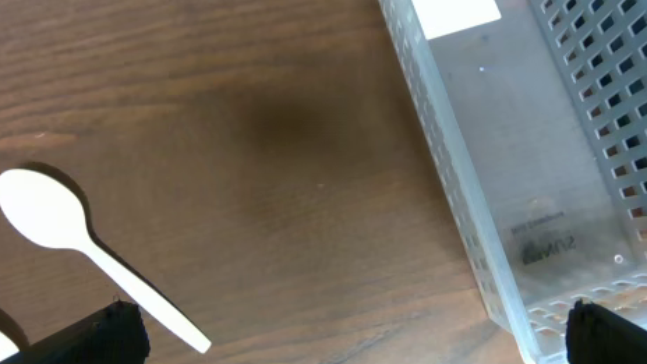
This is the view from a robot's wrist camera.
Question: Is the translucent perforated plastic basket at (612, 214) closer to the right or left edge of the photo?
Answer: right

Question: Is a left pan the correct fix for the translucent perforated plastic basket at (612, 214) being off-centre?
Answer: no

